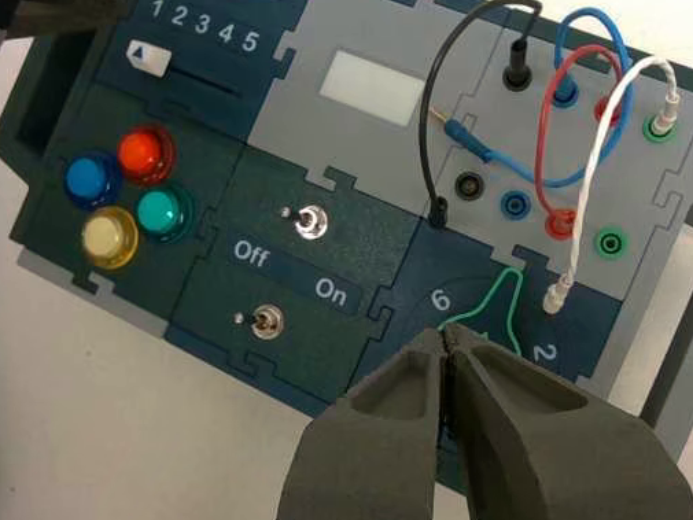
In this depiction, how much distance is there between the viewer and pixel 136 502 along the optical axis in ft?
1.333

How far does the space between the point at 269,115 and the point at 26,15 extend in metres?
0.108

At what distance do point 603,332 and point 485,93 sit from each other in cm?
12.2

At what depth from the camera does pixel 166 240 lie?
0.308m

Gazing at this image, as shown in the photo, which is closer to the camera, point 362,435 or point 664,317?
point 362,435

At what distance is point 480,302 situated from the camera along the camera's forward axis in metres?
0.263

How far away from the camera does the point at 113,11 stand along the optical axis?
0.916 ft

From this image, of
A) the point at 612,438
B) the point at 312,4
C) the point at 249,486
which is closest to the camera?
the point at 612,438

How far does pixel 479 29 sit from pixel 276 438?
10.66 inches

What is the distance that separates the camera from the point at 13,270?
443 millimetres

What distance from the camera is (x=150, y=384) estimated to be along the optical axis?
0.407 metres

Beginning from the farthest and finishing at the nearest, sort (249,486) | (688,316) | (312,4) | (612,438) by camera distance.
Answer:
1. (249,486)
2. (312,4)
3. (688,316)
4. (612,438)

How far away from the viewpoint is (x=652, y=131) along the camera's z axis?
243 millimetres

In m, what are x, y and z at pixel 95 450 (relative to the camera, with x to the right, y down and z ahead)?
(-0.169, 0.130, 0.417)

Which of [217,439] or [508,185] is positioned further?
[217,439]

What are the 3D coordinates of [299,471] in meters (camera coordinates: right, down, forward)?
(-0.006, 0.026, 0.074)

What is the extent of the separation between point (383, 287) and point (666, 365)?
0.437ft

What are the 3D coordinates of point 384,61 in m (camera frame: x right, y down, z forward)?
(0.019, -0.098, 0.283)

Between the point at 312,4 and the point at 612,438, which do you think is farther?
the point at 312,4

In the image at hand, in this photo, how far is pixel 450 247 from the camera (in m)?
0.269

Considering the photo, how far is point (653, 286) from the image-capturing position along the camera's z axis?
242mm

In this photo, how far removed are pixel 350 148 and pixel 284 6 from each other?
8.4 centimetres

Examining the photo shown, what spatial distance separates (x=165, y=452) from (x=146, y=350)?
68mm
